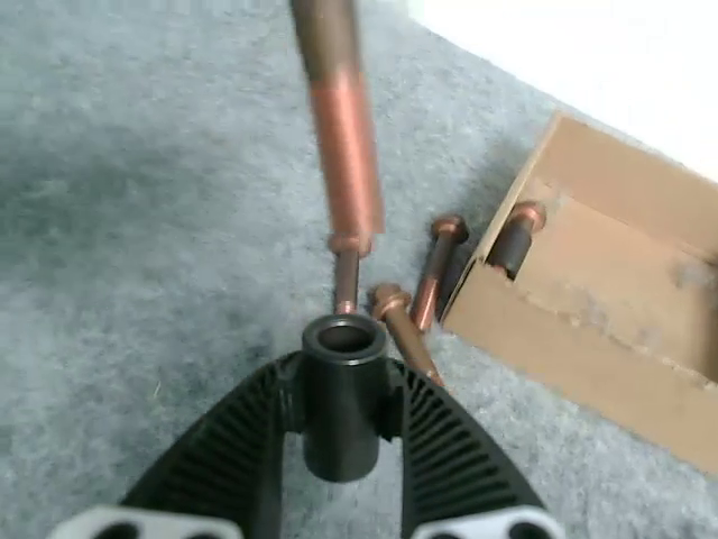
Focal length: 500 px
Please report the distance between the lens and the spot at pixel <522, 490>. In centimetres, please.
around 8.3 cm
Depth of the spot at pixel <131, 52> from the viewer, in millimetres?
around 330 mm
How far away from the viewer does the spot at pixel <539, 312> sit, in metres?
around 0.216 m
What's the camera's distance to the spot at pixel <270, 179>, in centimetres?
around 28.6 cm
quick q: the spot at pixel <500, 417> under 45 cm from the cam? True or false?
true
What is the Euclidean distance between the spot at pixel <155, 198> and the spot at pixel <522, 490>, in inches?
around 9.0 in
